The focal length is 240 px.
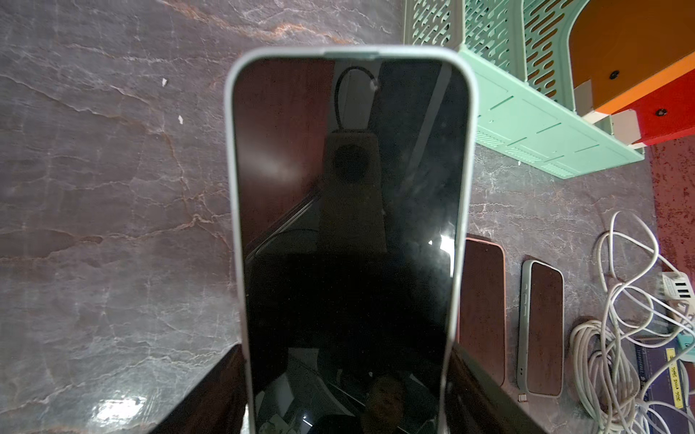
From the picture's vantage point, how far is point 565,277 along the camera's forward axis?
36.1 centimetres

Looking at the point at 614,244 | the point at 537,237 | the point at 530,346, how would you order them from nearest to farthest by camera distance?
the point at 530,346
the point at 537,237
the point at 614,244

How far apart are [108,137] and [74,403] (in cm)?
15.6

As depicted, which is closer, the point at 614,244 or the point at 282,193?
the point at 282,193

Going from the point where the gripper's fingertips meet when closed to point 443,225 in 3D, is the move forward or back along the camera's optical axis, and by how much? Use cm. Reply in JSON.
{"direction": "back", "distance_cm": 1.9}

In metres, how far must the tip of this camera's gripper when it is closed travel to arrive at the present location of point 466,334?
0.219

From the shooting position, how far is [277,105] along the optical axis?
0.069m

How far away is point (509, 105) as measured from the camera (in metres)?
0.251

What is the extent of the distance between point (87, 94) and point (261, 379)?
21.4 cm

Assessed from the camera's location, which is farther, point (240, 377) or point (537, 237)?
point (537, 237)

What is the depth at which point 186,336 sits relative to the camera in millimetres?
169

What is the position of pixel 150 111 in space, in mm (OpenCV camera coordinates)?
(-144, -72, 180)

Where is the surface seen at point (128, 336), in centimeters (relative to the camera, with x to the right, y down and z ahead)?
(-14.0, 7.4, 15.8)

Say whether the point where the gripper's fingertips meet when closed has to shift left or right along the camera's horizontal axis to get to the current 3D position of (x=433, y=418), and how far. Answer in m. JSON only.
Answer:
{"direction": "right", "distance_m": 0.030}

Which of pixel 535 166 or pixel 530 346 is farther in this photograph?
pixel 535 166

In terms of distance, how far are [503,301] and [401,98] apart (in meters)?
0.304

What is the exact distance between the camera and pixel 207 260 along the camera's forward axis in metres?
0.180

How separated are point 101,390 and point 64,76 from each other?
0.194m

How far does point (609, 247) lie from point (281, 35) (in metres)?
0.591

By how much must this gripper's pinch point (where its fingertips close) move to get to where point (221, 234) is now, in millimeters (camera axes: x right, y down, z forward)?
(-94, -36, 91)

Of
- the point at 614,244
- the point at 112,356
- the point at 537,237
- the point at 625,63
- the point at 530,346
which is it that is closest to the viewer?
the point at 112,356

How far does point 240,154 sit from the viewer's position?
7.2 cm

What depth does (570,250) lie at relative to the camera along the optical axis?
376 mm

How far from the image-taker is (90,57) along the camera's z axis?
0.560 feet

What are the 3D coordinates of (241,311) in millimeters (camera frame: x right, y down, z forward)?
(-34, 30, 81)

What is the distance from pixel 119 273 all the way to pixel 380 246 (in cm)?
18.1

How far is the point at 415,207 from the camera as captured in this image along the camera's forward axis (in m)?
0.075
